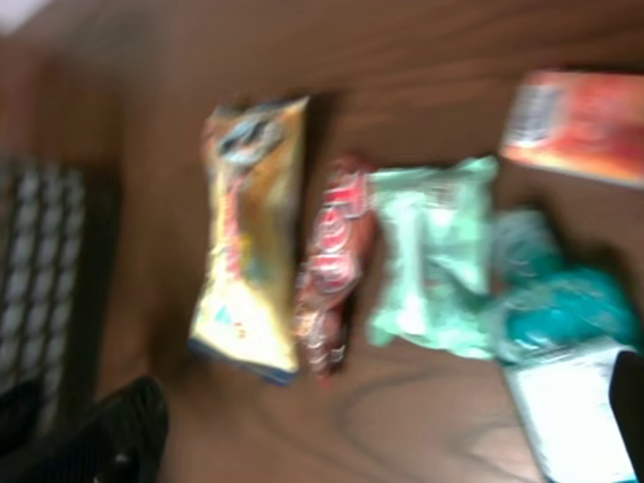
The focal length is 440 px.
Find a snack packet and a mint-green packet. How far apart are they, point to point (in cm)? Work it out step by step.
Snack packet: at (252, 136), depth ≈ 30.7 cm
Mint-green packet: at (431, 203), depth ≈ 26.8 cm
Difference in the image plane ≈ 13.1 cm
Depth difference = 30.7 − 26.8 = 3.9 cm
Distance = √(difference in the image plane² + depth difference²) = √(13.1² + 3.9²) = 13.7 cm
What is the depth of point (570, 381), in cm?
21.4
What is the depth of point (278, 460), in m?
0.354
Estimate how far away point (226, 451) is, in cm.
38.8
